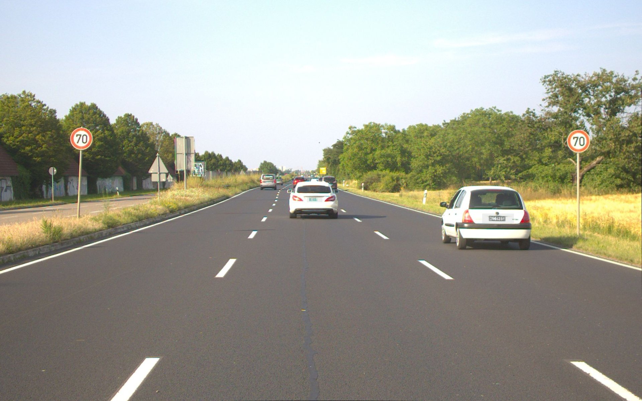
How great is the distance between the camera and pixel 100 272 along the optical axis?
60.8 feet

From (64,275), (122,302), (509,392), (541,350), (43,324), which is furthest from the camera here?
(64,275)

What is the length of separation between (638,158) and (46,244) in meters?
52.1

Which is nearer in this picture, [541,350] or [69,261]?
[541,350]

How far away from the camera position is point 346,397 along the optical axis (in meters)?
8.03

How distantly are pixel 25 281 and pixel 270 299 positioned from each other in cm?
440

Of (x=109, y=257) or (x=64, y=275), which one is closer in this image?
(x=64, y=275)

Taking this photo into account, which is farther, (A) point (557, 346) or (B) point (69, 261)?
(B) point (69, 261)

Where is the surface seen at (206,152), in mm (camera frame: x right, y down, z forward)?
(-7691, -2960, 78239)

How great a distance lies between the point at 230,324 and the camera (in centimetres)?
1211

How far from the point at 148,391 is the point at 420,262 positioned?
12948mm

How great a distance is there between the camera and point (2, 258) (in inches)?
783

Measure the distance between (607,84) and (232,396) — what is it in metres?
68.2

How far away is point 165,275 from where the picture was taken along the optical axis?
18004 mm

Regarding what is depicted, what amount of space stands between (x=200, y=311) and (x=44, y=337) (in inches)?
97.6

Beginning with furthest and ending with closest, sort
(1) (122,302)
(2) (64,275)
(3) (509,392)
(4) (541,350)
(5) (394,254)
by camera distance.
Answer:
(5) (394,254) → (2) (64,275) → (1) (122,302) → (4) (541,350) → (3) (509,392)

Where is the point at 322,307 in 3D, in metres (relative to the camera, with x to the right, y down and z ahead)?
(0.05, 1.33, 13.72)

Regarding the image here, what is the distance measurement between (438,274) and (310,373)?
9.59 metres

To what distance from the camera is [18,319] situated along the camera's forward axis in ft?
40.5

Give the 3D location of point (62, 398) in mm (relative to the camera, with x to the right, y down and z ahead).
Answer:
(-1791, 1400, 8000)

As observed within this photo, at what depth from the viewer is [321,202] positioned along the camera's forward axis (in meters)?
42.5

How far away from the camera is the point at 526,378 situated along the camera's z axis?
8910 millimetres

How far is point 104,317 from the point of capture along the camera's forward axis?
499 inches
